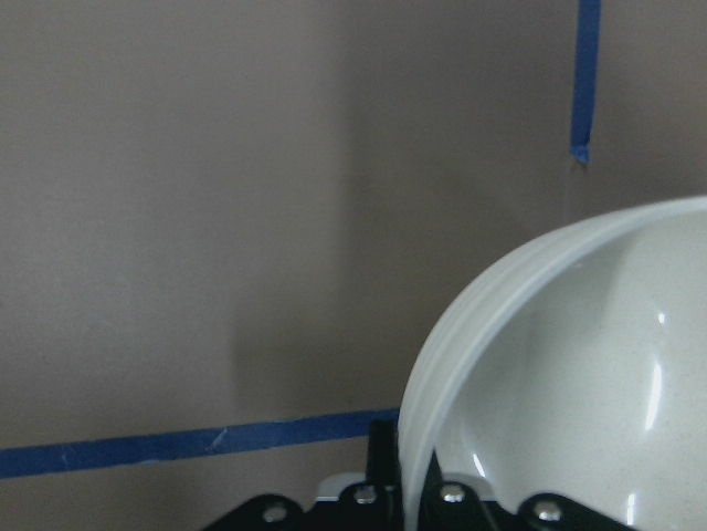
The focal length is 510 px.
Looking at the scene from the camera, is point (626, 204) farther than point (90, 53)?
Yes

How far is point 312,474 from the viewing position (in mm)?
188

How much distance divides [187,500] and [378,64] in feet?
0.54

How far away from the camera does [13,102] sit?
149mm

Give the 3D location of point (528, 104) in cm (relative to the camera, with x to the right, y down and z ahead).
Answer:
(6.4, -6.1, 19.0)

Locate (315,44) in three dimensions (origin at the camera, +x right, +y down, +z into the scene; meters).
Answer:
(-0.013, -0.073, 0.168)

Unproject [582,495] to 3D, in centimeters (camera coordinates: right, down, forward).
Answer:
(9.1, 9.1, 20.5)

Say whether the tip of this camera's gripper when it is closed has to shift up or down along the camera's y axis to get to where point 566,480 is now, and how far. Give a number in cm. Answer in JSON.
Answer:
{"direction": "down", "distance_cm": 2.8}

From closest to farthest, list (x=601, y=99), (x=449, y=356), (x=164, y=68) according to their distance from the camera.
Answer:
(x=449, y=356), (x=164, y=68), (x=601, y=99)

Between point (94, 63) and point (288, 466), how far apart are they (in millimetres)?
147

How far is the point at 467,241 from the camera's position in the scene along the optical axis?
0.19m

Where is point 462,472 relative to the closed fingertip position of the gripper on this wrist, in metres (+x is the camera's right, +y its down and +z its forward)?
(0.029, 0.022, 0.039)

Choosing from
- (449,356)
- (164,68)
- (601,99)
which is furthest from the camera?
(601,99)

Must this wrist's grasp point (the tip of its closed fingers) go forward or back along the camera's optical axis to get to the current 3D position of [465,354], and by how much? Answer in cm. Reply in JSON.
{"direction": "back", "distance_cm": 3.1}

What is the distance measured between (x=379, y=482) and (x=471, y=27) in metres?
0.15

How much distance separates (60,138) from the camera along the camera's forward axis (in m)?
0.15

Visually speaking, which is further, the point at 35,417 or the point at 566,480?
the point at 566,480

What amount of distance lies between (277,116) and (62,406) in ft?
0.38

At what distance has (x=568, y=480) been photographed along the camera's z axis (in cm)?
20.6

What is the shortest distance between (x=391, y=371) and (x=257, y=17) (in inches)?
5.09

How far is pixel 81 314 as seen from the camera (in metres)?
0.16

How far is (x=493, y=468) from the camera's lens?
0.670ft

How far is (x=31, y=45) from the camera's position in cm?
14.8

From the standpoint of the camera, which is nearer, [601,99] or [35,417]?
[35,417]

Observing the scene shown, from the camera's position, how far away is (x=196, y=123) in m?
0.16

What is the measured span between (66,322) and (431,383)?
11.4 centimetres

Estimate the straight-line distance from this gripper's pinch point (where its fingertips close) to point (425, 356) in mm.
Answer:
34
